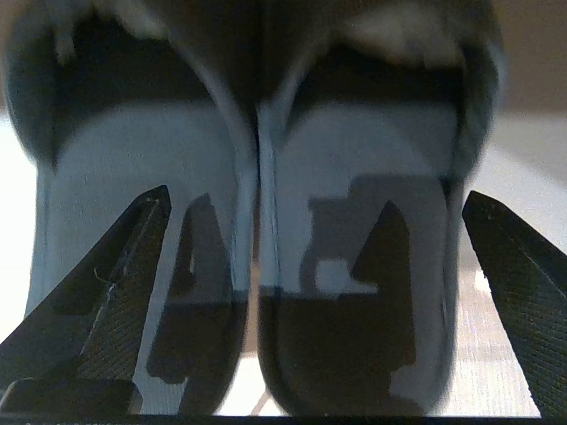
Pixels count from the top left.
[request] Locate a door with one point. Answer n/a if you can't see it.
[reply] n/a
[request] How far is the slippers seen at (220, 177) from me, looking through this camera, in inches? Answer n/a if you can't see it.
[reply] 6.1 inches
[request] What distance separates the point at (352, 147) from the camera, in inches?
[reply] 6.2 inches
